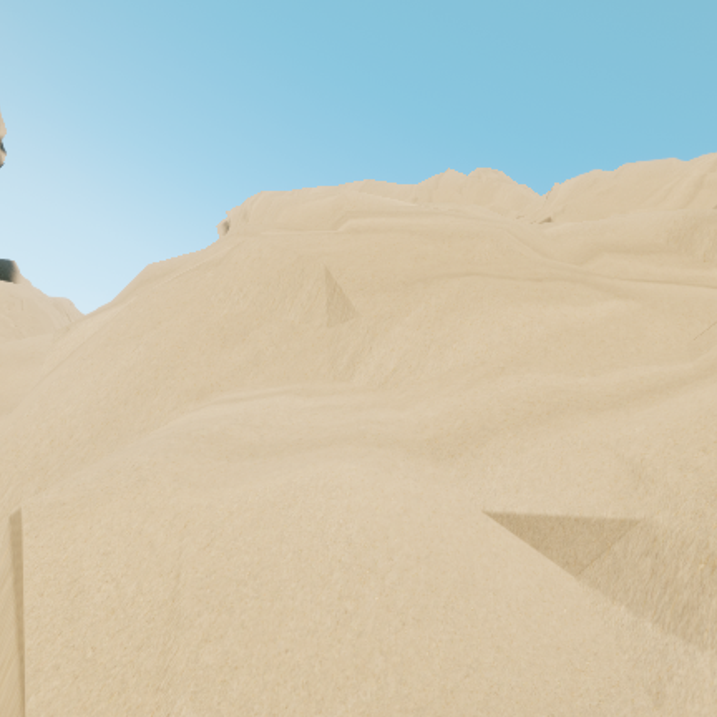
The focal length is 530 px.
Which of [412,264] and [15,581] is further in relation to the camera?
[412,264]

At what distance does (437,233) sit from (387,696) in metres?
4.48

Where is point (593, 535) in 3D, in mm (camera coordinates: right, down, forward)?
(1016, 762, 2148)

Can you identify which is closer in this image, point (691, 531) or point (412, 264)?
point (691, 531)

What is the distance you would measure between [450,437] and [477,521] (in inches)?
22.9

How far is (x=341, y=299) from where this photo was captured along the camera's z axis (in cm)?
443

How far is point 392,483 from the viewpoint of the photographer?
245 cm

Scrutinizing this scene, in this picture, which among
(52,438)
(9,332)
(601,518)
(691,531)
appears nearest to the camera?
(691,531)

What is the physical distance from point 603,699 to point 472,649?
459mm

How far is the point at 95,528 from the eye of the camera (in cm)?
226

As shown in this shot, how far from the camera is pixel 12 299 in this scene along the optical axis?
191ft

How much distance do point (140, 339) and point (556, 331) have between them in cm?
338

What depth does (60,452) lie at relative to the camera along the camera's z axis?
3.93 m

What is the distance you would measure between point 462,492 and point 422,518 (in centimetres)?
31

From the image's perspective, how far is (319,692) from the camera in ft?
5.52

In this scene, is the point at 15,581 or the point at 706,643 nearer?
the point at 706,643

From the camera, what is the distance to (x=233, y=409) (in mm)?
3315

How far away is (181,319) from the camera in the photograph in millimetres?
4673

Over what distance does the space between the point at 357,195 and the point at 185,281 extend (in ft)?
9.09

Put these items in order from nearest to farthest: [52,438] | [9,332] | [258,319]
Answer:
[52,438] < [258,319] < [9,332]

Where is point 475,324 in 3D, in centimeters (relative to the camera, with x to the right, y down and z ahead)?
(88, -25, 388)

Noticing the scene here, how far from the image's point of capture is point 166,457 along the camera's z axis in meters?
2.60

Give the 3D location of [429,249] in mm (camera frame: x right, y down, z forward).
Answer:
(701, -1033, 5128)
